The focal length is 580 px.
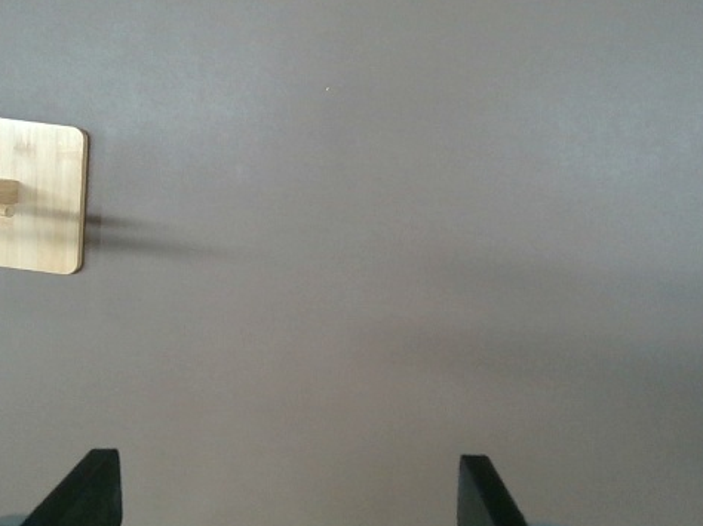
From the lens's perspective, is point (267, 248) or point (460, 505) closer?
point (460, 505)

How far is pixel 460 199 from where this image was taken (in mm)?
639

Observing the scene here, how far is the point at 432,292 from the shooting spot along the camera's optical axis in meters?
0.654

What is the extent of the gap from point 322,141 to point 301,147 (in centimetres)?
2.3

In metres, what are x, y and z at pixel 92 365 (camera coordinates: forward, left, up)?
(0.648, 0.299, -0.118)

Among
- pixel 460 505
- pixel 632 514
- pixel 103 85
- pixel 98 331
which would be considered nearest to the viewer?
pixel 460 505

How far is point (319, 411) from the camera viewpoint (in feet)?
2.195

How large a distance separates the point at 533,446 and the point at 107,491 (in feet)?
2.078

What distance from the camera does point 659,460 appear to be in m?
0.699

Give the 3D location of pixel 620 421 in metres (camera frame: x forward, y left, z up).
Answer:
(0.689, -0.318, -0.188)

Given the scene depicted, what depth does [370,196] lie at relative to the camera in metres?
0.634

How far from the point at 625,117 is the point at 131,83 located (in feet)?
1.749

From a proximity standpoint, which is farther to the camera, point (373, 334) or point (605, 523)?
point (605, 523)

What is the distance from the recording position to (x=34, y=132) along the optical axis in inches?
23.45

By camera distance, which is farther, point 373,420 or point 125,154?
point 373,420

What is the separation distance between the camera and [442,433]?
26.79 inches

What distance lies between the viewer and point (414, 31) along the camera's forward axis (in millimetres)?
610

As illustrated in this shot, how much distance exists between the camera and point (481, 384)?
674mm

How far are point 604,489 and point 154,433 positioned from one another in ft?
1.785

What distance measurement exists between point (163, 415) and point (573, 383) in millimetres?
480

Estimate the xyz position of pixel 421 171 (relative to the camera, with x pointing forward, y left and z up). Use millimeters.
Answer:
(633, -76, 100)

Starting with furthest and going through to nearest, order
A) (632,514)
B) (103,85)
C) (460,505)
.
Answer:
(632,514)
(103,85)
(460,505)

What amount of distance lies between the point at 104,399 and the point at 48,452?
0.323 feet
